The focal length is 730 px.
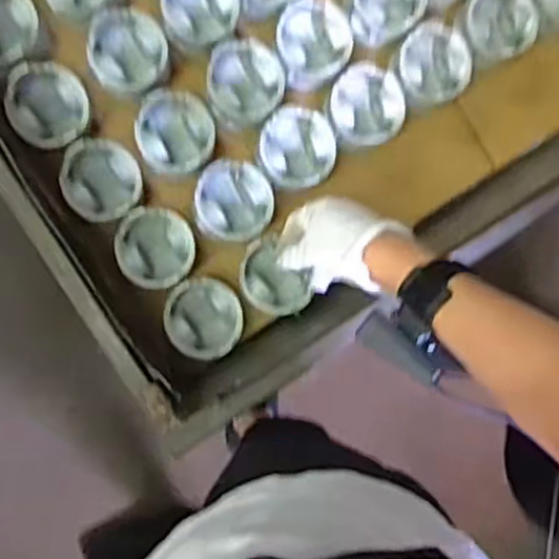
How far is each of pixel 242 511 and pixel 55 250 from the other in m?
0.304

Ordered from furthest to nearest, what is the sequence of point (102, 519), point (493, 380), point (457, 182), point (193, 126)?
1. point (102, 519)
2. point (457, 182)
3. point (193, 126)
4. point (493, 380)

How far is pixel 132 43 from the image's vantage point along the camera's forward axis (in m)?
0.871

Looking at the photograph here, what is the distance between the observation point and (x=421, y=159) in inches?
37.97

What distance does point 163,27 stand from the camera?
0.870 meters

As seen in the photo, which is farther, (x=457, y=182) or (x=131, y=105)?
(x=457, y=182)

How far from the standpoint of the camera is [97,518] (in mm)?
1320

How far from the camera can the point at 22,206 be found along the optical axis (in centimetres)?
65.7

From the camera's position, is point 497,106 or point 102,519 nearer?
point 497,106

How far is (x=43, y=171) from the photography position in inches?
34.45

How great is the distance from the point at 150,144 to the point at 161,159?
0.021 meters

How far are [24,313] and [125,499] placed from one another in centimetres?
39.6

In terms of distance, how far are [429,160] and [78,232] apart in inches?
17.90

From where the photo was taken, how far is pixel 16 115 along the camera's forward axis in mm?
841

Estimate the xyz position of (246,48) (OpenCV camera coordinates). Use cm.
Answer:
(-4.0, -27.6, 88.2)

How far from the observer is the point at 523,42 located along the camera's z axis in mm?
918

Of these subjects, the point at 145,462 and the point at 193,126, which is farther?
the point at 145,462

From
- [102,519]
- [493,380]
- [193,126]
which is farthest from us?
[102,519]

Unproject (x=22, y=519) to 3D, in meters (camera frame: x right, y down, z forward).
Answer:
(-0.457, 0.427, 1.303)

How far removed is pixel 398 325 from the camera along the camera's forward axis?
22.01 inches

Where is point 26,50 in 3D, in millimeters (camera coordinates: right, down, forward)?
(-283, -256, 829)

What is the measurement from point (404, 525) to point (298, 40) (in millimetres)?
595

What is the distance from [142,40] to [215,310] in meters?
0.331
